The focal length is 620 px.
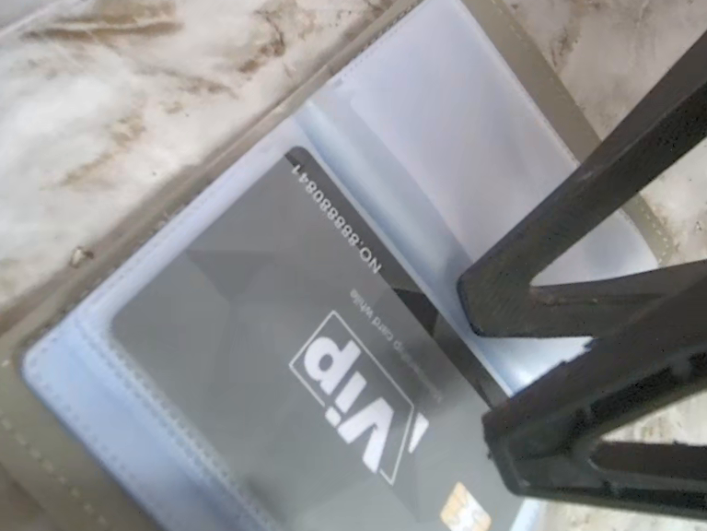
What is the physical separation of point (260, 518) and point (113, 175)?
65mm

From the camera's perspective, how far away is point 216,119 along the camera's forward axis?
0.130m

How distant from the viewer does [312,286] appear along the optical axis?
13.0 cm

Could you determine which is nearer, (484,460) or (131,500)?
(131,500)

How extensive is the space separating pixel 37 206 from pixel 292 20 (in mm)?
74

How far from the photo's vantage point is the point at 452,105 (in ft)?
0.544

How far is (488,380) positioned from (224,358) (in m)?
0.064

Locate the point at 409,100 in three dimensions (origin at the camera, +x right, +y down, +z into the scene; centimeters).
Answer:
(1.4, -3.9, 15.8)

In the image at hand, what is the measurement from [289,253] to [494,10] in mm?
108

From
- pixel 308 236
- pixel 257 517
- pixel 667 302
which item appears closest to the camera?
pixel 667 302

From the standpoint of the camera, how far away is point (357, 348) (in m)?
0.131

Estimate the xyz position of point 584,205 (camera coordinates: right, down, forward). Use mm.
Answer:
(45, -11, 126)

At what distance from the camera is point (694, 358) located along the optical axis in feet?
0.288

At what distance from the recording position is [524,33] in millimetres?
195

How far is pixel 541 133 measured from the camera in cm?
18.4

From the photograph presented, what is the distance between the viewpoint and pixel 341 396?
0.126 metres

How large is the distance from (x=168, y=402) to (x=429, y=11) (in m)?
0.121

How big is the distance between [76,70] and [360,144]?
0.063 metres

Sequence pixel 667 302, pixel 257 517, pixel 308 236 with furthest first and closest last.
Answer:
pixel 308 236 > pixel 257 517 > pixel 667 302

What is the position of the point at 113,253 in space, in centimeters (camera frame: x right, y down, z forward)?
(-4.4, -0.2, 11.1)

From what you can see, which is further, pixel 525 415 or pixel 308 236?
pixel 308 236

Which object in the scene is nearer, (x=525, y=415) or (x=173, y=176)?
(x=525, y=415)

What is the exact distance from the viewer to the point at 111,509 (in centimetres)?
10.1
